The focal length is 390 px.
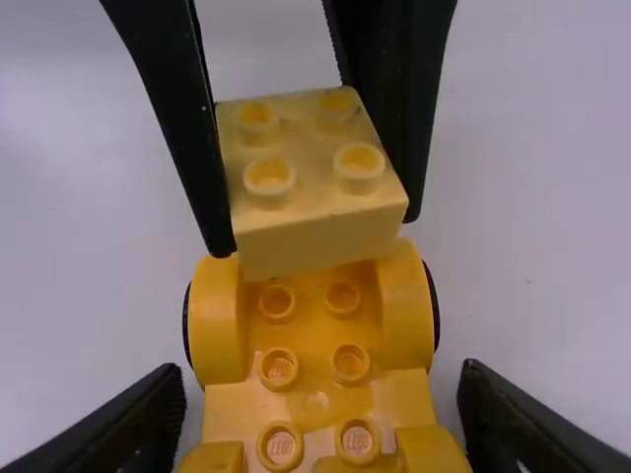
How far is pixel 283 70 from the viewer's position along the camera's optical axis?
194mm

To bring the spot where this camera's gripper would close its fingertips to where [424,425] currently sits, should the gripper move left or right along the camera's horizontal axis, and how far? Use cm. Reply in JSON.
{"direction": "right", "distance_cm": 2.1}

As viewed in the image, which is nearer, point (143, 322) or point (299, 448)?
point (299, 448)

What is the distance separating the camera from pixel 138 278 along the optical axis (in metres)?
0.129

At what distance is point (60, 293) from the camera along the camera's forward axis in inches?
5.02

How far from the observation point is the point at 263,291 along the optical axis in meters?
0.091

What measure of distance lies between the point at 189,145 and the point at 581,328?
0.117 metres

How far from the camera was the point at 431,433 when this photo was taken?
7.4cm

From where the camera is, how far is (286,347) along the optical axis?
0.087 meters

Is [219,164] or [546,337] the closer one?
[219,164]

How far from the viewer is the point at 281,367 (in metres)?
0.085

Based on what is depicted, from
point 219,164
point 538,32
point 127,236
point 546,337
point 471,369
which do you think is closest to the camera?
point 219,164

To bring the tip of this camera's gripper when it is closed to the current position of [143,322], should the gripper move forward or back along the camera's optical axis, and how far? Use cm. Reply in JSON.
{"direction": "forward", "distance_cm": 2.5}

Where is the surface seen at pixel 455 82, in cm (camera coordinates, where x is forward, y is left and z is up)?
(18.1, -6.6, 7.5)

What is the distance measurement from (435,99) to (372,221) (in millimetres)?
24

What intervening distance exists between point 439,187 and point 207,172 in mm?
104

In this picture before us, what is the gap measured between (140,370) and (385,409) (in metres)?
0.073

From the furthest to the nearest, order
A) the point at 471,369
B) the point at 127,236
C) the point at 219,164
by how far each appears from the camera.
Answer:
the point at 127,236 > the point at 471,369 > the point at 219,164

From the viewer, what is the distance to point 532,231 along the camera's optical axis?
0.432ft

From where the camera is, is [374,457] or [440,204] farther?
[440,204]

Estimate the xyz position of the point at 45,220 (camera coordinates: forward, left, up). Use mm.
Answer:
(146, 103, 8)

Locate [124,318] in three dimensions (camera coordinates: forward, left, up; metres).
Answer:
(0.121, 0.061, -0.025)

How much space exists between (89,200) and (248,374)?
109 millimetres

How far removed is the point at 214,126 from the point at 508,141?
0.444ft

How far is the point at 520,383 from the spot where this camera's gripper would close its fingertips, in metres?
0.055

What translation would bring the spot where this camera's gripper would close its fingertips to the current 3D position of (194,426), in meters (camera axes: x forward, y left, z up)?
(0.008, 0.033, -0.015)

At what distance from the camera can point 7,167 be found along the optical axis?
0.539 feet
